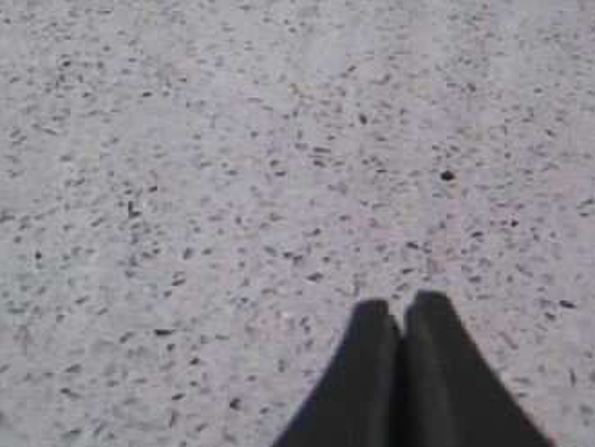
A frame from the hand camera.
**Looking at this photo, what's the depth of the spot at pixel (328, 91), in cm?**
22.8cm

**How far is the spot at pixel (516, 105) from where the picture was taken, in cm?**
22.7cm

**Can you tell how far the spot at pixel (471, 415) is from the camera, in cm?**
8.5cm

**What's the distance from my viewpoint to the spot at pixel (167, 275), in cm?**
18.2cm

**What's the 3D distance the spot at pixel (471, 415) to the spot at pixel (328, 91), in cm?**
15.2cm

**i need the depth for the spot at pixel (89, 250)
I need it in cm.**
18.6cm

